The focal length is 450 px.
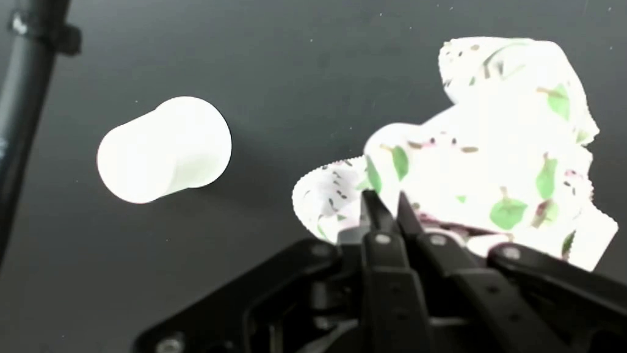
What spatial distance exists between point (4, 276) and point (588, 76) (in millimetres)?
629

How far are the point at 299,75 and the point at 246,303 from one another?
13.38 inches

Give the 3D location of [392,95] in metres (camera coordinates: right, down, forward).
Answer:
(0.072, -0.074, 0.412)

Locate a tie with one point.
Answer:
(43, 34)

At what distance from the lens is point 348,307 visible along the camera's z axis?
126mm

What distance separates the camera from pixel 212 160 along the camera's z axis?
0.425m

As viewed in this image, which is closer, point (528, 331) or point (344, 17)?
point (528, 331)

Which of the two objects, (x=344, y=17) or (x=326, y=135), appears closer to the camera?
(x=344, y=17)

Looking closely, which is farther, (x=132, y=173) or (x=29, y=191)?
(x=29, y=191)

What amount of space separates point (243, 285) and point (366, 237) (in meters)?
0.042

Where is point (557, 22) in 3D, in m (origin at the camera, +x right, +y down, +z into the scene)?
(0.208, -0.131, 0.385)

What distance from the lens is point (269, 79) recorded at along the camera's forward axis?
16.50 inches

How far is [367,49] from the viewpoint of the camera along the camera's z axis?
405mm

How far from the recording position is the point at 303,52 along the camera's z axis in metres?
0.410

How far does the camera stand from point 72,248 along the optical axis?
0.483m

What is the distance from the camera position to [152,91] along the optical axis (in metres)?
0.433

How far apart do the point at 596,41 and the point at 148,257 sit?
1.548ft

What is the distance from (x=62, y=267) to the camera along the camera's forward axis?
49.0cm
